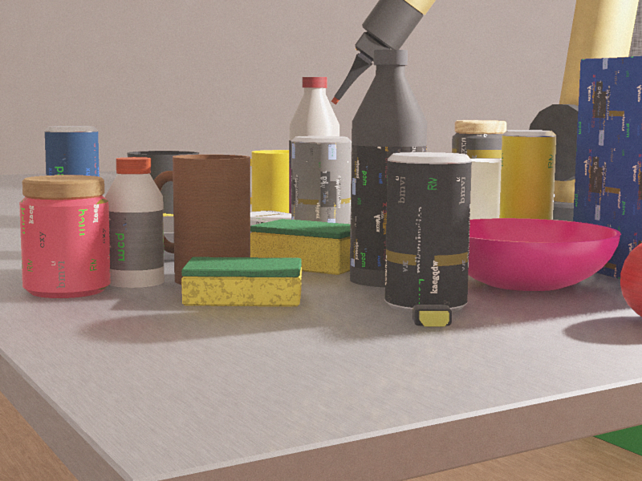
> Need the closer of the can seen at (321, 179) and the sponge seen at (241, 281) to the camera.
The sponge.
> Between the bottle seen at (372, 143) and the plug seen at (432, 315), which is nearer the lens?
The plug.
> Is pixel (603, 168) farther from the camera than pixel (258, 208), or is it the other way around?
Pixel (258, 208).
